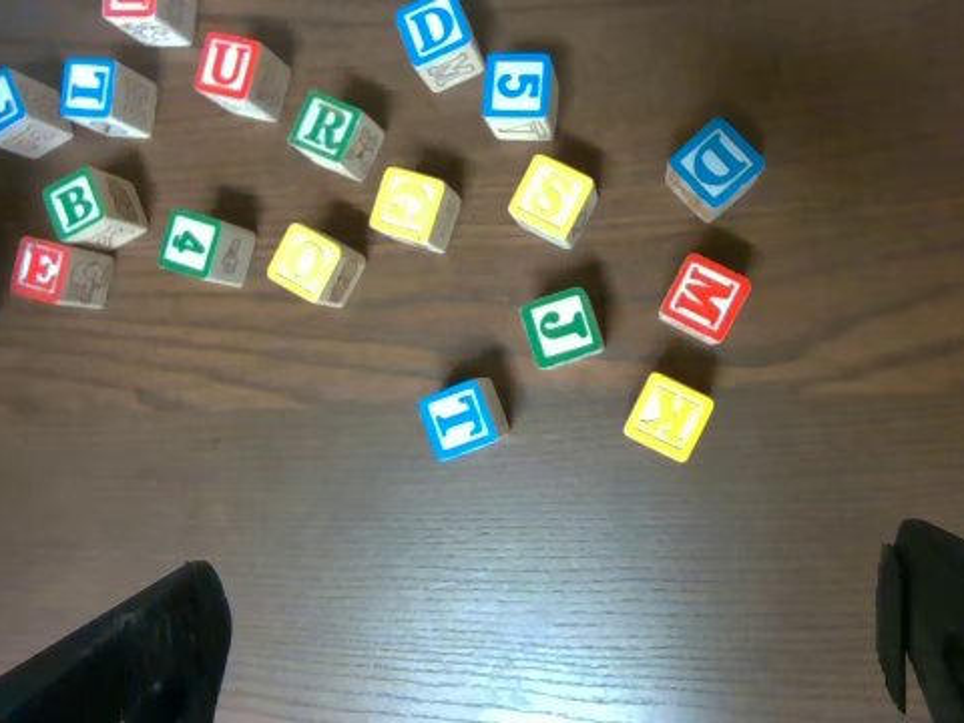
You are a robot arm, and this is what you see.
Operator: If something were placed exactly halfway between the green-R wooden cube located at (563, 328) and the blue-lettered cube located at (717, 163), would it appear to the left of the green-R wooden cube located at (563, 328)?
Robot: No
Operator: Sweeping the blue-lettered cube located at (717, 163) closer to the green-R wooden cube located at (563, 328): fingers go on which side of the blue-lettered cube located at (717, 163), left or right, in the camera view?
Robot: Right
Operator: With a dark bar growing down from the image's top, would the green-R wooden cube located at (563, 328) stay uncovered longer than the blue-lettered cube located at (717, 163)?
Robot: Yes
